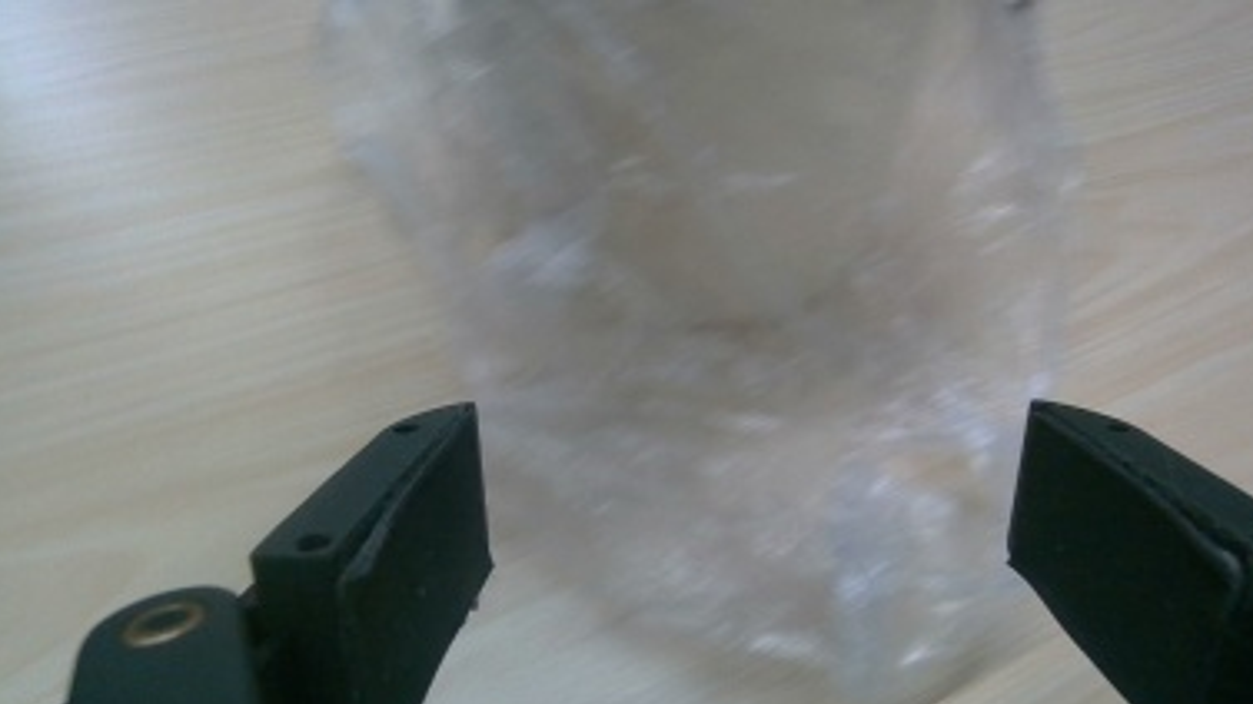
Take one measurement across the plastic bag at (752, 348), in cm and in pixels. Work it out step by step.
Actual size: about 18.1 cm
Endpoints: (456, 348), (1048, 348)
Apparent size = 1048 - 456 = 592 px
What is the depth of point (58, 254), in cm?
23.0
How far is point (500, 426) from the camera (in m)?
0.20
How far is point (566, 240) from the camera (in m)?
0.24
